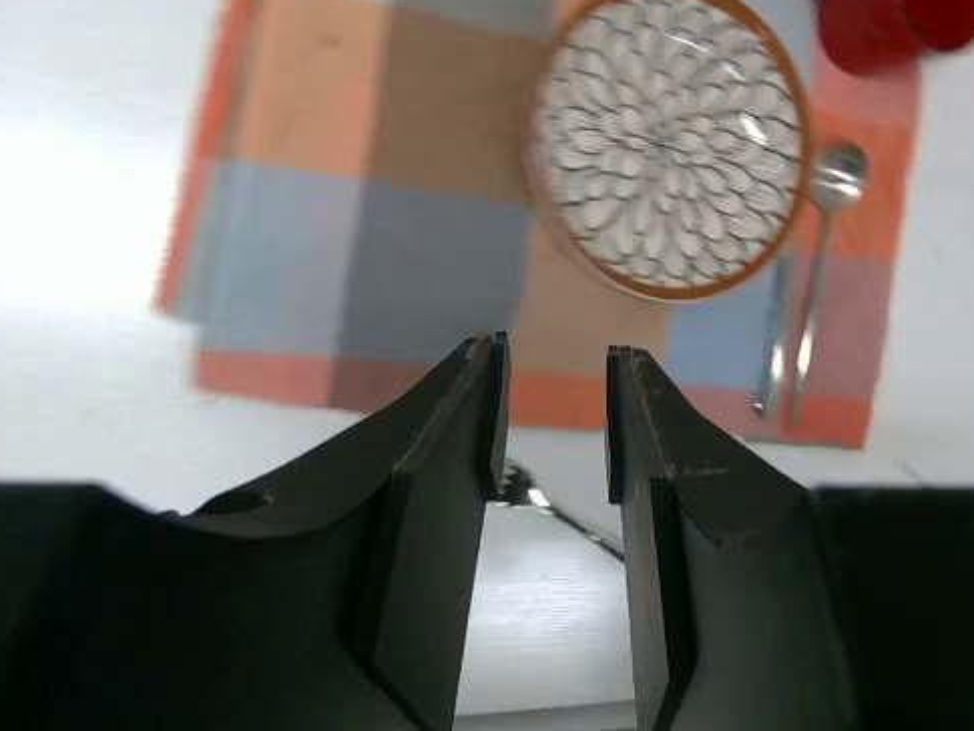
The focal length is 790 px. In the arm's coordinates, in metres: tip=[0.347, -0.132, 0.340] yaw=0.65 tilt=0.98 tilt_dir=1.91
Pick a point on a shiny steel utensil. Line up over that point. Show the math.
Shiny steel utensil: pixel (519, 491)
Going straight down, the gripper lands at: (337, 317)
Gap right in the picture: about 0.112 m
Gap up in the picture: about -0.109 m
Picture right, in the arm's axes = (cos(yaw), sin(yaw)) = (cos(0.65), sin(0.65)) = (0.796, 0.605)
Picture up, in the arm's axes = (-sin(yaw), cos(yaw)) = (-0.605, 0.796)
Move = gap right * picture right + gap up * picture up = 0.112 * (0.796, 0.605) + (-0.109) * (-0.605, 0.796) = (0.155, -0.019) m
Target = tip + move = (0.347, -0.132) + (0.155, -0.019) = (0.502, -0.151) m
Length of the move = sqrt(0.155^2 + (-0.019)^2) = 0.156 m
Already lined up (within 0.02 m)? 0.156 >= 0.02, so no
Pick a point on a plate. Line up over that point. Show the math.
Plate: pixel (667, 129)
Going straight down, the gripper lands at: (337, 317)
Gap right in the picture: about 0.208 m
Gap up in the picture: about 0.125 m
Picture right, in the arm's axes = (cos(yaw), sin(yaw)) = (cos(0.65), sin(0.65)) = (0.796, 0.605)
Picture up, in the arm's axes = (-sin(yaw), cos(yaw)) = (-0.605, 0.796)
Move = gap right * picture right + gap up * picture up = 0.208 * (0.796, 0.605) + 0.125 * (-0.605, 0.796) = (0.090, 0.225) m
Target = tip + move = (0.347, -0.132) + (0.090, 0.225) = (0.437, 0.093) m
Length of the move = sqrt(0.090^2 + 0.225^2) = 0.242 m
Already lined up (within 0.02 m)? 0.242 >= 0.02, so no
